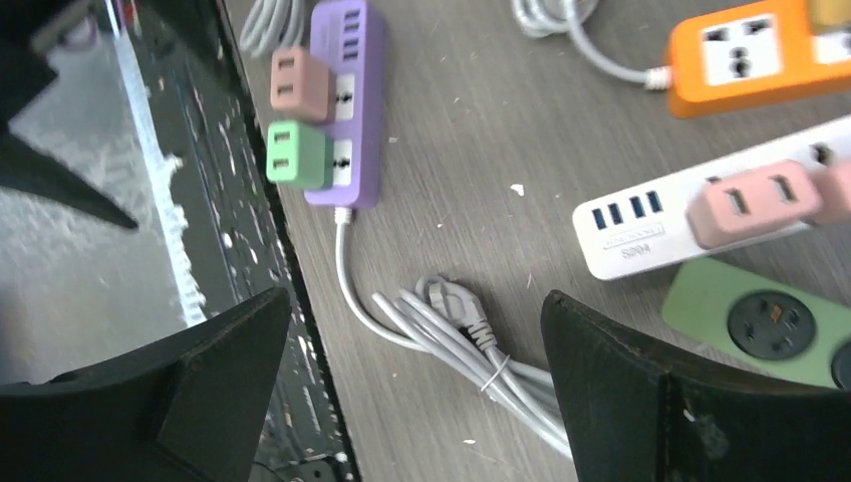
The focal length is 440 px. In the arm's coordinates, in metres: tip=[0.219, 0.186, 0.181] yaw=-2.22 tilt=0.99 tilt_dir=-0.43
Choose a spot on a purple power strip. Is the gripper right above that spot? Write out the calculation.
Purple power strip: at (346, 24)
Going straight down, the gripper lands at: (491, 288)
Offset right in the image ≈ -0.100 m
Offset up in the image ≈ 0.198 m
Image right, in the arm's axes = (cos(yaw), sin(yaw)) = (cos(-2.22), sin(-2.22)) = (-0.605, -0.797)
Image up, in the arm's axes = (-sin(yaw), cos(yaw)) = (0.797, -0.605)
Move = offset right × image right + offset up × image up = -0.100 × (-0.605, -0.797) + 0.198 × (0.797, -0.605) = (0.218, -0.040) m
New position = tip + move = (0.219, 0.186) + (0.218, -0.040) = (0.437, 0.146) m
Length of the move = √(0.218² + (-0.040)²) = 0.222 m
Lined up (within 0.02 m)? 0.222 ≥ 0.02, so no
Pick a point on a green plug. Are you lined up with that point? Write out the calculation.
Green plug: at (299, 146)
Going straight down, the gripper lands at: (491, 288)
Offset right in the image ≈ -0.113 m
Offset up in the image ≈ 0.094 m
Image right, in the arm's axes = (cos(yaw), sin(yaw)) = (cos(-2.22), sin(-2.22)) = (-0.605, -0.797)
Image up, in the arm's axes = (-sin(yaw), cos(yaw)) = (0.797, -0.605)
Move = offset right × image right + offset up × image up = -0.113 × (-0.605, -0.797) + 0.094 × (0.797, -0.605) = (0.143, 0.033) m
New position = tip + move = (0.219, 0.186) + (0.143, 0.033) = (0.362, 0.219) m
Length of the move = √(0.143² + 0.033²) = 0.147 m
Lined up (within 0.02 m)? 0.147 ≥ 0.02, so no
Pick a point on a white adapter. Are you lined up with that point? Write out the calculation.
White adapter: at (630, 225)
Going straight down, the gripper lands at: (491, 288)
Offset right in the image ≈ 0.088 m
Offset up in the image ≈ 0.038 m
Image right, in the arm's axes = (cos(yaw), sin(yaw)) = (cos(-2.22), sin(-2.22)) = (-0.605, -0.797)
Image up, in the arm's axes = (-sin(yaw), cos(yaw)) = (0.797, -0.605)
Move = offset right × image right + offset up × image up = 0.088 × (-0.605, -0.797) + 0.038 × (0.797, -0.605) = (-0.023, -0.093) m
New position = tip + move = (0.219, 0.186) + (-0.023, -0.093) = (0.196, 0.093) m
Length of the move = √((-0.023)² + (-0.093)²) = 0.096 m
Lined up (within 0.02 m)? 0.096 ≥ 0.02, so no
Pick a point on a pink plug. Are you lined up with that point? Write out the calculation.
Pink plug: at (758, 201)
Going straight down, the gripper lands at: (491, 288)
Offset right in the image ≈ 0.133 m
Offset up in the image ≈ 0.041 m
Image right, in the arm's axes = (cos(yaw), sin(yaw)) = (cos(-2.22), sin(-2.22)) = (-0.605, -0.797)
Image up, in the arm's axes = (-sin(yaw), cos(yaw)) = (0.797, -0.605)
Move = offset right × image right + offset up × image up = 0.133 × (-0.605, -0.797) + 0.041 × (0.797, -0.605) = (-0.048, -0.131) m
New position = tip + move = (0.219, 0.186) + (-0.048, -0.131) = (0.171, 0.055) m
Length of the move = √((-0.048)² + (-0.131)²) = 0.140 m
Lined up (within 0.02 m)? 0.140 ≥ 0.02, so no
